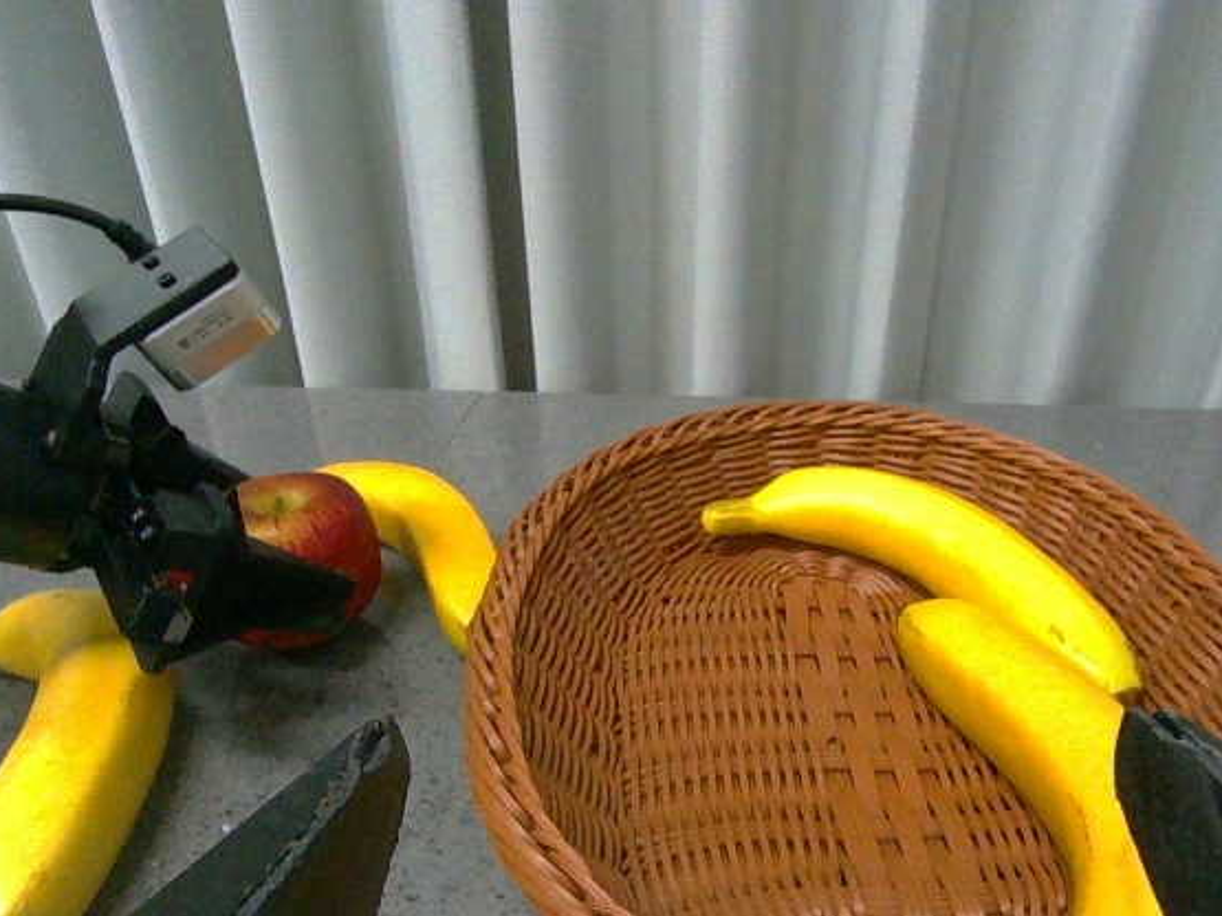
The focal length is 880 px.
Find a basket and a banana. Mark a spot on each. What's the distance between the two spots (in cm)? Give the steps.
Basket: pixel (729, 802), depth ≈ 28.5 cm
Banana: pixel (914, 527), depth ≈ 37.7 cm
Offset in the image plane ≈ 12.5 cm
Depth offset = 37.7 − 28.5 = 9.2 cm
Distance = √(offset in the image plane² + depth offset²) = √(12.5² + 9.2²) = 15.5 cm
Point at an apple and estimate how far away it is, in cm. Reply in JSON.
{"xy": [307, 511], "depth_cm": 34.9}
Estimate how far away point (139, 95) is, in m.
0.549
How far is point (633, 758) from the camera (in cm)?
30.0
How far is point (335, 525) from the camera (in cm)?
35.6
